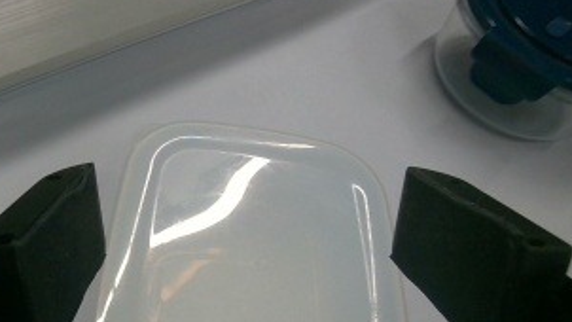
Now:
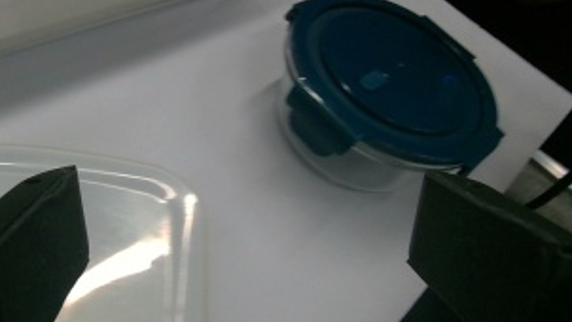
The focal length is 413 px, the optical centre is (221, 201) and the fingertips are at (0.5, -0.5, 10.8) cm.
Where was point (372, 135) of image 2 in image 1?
[570, 80]
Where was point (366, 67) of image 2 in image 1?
[547, 15]
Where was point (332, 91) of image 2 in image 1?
[522, 41]
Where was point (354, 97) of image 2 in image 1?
[545, 45]
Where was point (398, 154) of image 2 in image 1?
out of view
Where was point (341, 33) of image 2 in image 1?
out of view
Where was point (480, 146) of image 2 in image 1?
out of view
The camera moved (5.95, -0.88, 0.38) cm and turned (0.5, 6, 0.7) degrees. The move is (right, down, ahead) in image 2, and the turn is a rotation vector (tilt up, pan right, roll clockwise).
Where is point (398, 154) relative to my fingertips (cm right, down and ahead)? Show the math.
In image 1: out of view, so can't triangulate
Estimated depth ≈ 23.3 cm
Right of the camera = (x - centre x) × depth / focal length = (398 - 221) × 23.3 / 413 = 10.0 cm
Down from the camera = (y - centre y) × depth / focal length = (154 - 201) × 23.3 / 413 = -2.7 cm
Offset = (right, down, depth) - fingertips = (10.0, -2.7, 23.3) - (0.5, -0.5, 10.8) = (9.5, -2.2, 12.5) cm
Between the fingers? no
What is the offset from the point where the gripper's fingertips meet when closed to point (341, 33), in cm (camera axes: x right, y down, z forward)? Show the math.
In image 1: out of view, so can't triangulate
Estimated depth ≈ 26.8 cm
Right of the camera = (x - centre x) × depth / focal length = (341 - 221) × 26.8 / 413 = 7.8 cm
Down from the camera = (y - centre y) × depth / focal length = (33 - 201) × 26.8 / 413 = -10.9 cm
Offset = (right, down, depth) - fingertips = (7.8, -10.9, 26.8) - (0.5, -0.5, 10.8) = (7.3, -10.4, 16.0) cm
Between the fingers? no
